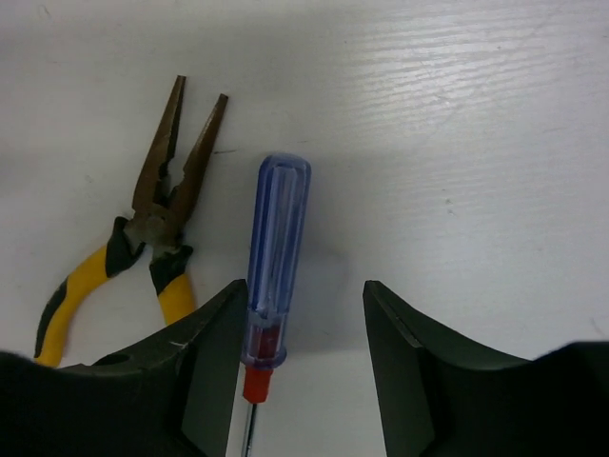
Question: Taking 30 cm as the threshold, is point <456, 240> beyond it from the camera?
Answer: Nope.

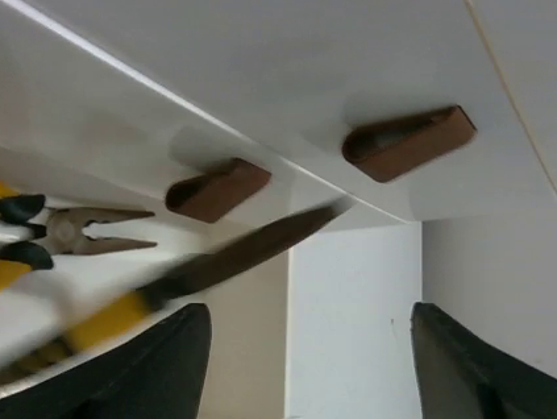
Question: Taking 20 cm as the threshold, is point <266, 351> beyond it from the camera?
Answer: Yep.

